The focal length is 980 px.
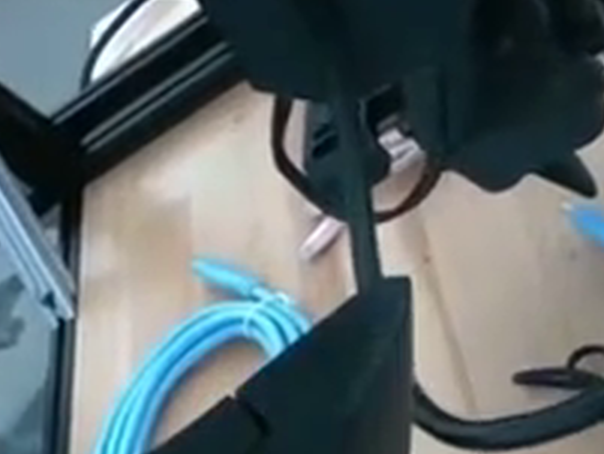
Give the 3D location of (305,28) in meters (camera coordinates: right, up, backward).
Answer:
(0.001, 0.045, -0.219)

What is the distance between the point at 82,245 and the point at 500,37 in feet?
1.484

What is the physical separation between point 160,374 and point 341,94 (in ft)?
1.019

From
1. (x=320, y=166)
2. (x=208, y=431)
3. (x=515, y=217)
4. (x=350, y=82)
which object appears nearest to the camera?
(x=208, y=431)

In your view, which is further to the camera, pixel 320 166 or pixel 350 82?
pixel 320 166

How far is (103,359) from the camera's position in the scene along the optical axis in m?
0.577

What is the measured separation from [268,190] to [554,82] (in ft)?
1.052

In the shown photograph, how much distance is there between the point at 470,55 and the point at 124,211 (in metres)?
0.429

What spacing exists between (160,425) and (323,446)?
46.0cm

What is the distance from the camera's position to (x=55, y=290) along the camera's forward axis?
0.623 m

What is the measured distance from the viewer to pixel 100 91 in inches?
27.59

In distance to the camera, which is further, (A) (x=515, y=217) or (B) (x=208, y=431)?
(A) (x=515, y=217)

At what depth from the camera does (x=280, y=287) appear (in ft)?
1.682

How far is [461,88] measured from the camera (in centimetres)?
25.3

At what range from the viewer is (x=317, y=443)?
6.8 centimetres

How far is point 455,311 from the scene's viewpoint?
1.417 feet

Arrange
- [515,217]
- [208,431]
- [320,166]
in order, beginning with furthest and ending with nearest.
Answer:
[515,217], [320,166], [208,431]

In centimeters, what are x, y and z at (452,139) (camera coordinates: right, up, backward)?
(4.2, 2.4, -26.6)

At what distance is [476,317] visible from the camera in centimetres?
42.4

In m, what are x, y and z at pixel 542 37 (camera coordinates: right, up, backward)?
(0.064, 0.050, -0.248)

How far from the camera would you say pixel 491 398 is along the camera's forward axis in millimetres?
398

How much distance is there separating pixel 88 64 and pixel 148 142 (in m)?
0.128
